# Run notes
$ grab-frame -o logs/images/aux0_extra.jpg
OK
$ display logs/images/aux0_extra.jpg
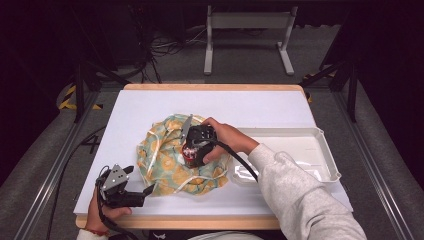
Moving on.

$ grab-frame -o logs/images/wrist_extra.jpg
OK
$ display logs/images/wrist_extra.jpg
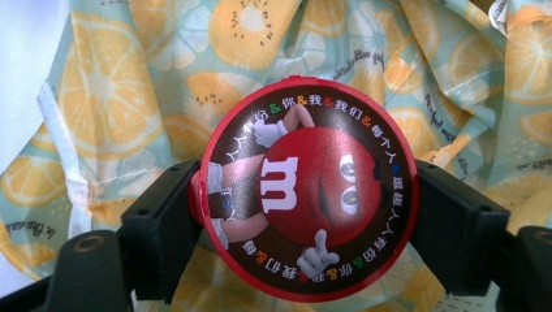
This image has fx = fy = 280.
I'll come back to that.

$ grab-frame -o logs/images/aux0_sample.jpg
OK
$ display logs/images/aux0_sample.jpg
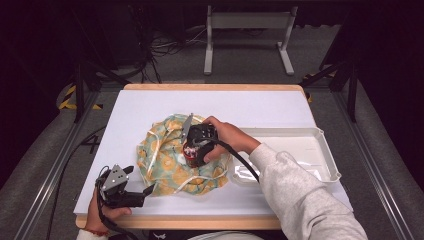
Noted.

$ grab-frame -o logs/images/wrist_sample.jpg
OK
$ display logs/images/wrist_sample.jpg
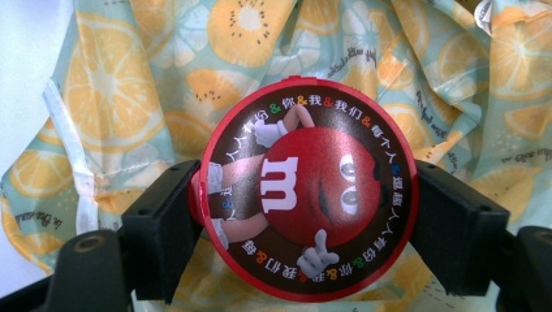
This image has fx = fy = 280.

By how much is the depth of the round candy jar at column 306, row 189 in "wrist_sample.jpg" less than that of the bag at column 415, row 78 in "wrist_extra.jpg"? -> 0.082 m
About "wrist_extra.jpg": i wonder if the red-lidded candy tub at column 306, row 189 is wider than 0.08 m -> No
